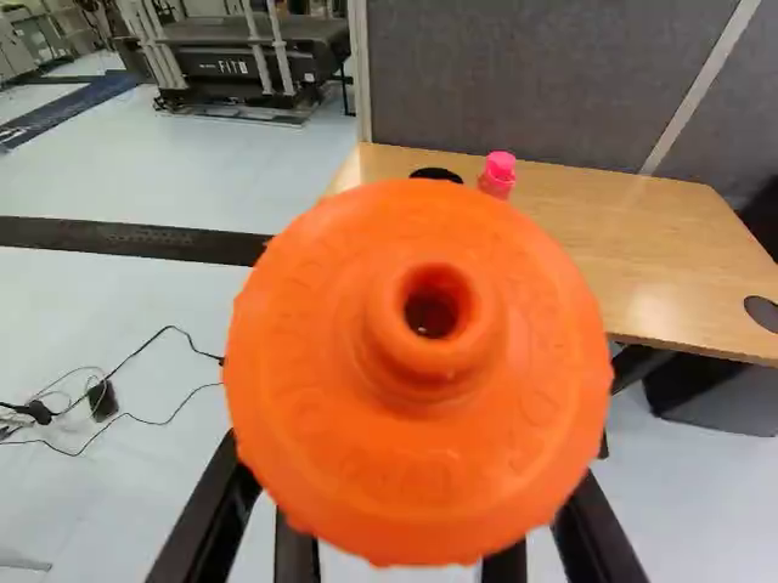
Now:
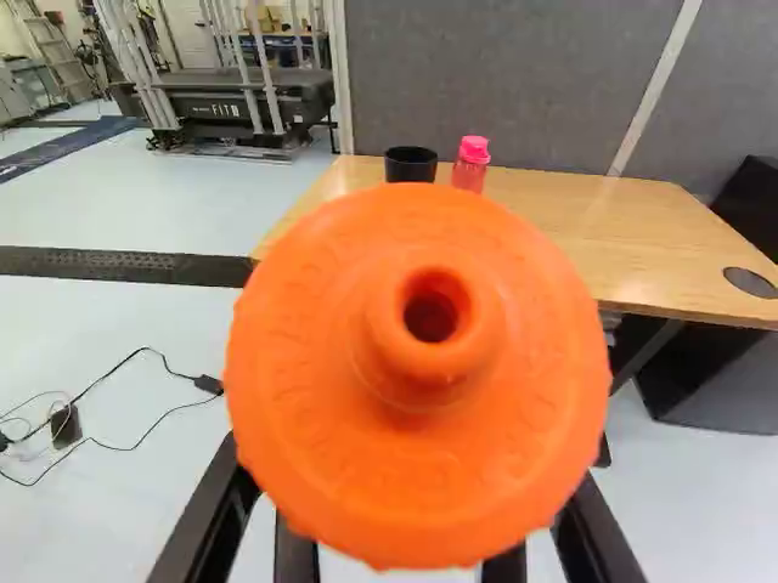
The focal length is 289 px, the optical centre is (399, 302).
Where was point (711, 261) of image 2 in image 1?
[734, 286]
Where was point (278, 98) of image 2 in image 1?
[288, 55]
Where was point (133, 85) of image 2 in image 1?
[137, 40]
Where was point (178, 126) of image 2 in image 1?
[184, 85]
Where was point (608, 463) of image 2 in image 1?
[606, 454]
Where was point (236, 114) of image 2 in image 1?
[244, 72]
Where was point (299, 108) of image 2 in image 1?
[311, 66]
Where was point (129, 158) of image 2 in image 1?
[135, 120]
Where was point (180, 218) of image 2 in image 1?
[193, 189]
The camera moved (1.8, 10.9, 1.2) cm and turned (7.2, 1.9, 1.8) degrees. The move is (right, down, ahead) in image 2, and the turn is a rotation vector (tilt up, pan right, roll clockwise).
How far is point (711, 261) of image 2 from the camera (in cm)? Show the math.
Match in image 1: (734, 286)
Lens distortion: too large to triangulate
Estimated depth ≈ 57.7 cm
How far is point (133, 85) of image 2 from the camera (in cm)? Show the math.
Match in image 1: (137, 40)
Lens distortion: too large to triangulate
Estimated depth ≈ 262.3 cm
